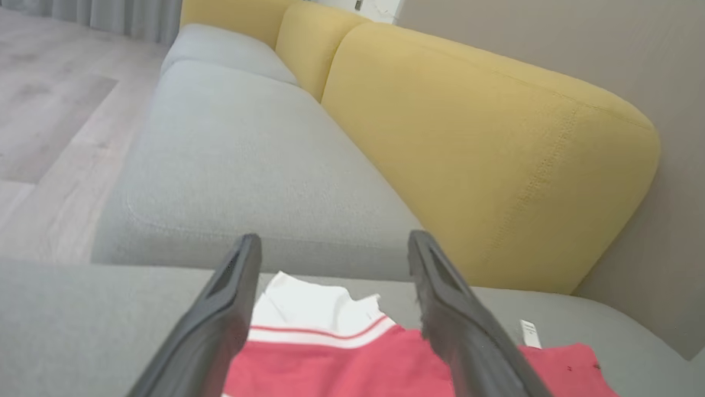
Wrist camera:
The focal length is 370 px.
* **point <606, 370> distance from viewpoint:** 18 inches.
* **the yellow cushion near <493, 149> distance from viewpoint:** 27 inches.
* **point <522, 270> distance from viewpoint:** 27 inches.
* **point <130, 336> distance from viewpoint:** 11 inches.
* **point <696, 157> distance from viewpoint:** 27 inches.
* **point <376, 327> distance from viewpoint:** 14 inches.
